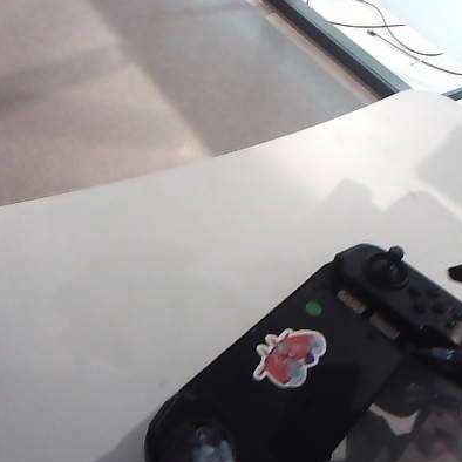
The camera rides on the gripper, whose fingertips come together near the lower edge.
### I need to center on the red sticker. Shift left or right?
right

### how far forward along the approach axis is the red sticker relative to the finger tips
174 mm

